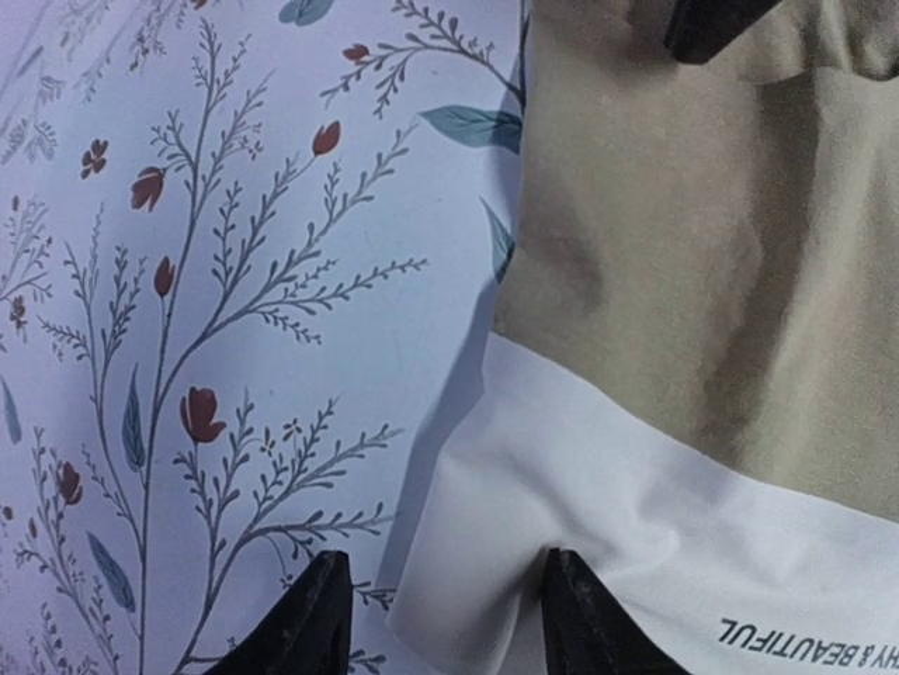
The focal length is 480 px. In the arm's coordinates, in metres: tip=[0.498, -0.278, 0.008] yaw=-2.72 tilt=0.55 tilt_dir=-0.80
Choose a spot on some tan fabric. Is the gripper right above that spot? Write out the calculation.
Tan fabric: at (707, 260)
Going straight down, the gripper lands at: (448, 570)
Offset right in the image ≈ 0.057 m
Offset up in the image ≈ 0.066 m
Image right, in the arm's axes = (cos(yaw), sin(yaw)) = (cos(-2.72), sin(-2.72)) = (-0.912, -0.409)
Image up, in the arm's axes = (-sin(yaw), cos(yaw)) = (0.409, -0.912)
Move = offset right × image right + offset up × image up = 0.057 × (-0.912, -0.409) + 0.066 × (0.409, -0.912) = (-0.025, -0.084) m
New position = tip + move = (0.498, -0.278) + (-0.025, -0.084) = (0.473, -0.362) m
Length of the move = √((-0.025)² + (-0.084)²) = 0.088 m
Lined up (within 0.02 m)? 0.088 ≥ 0.02, so no
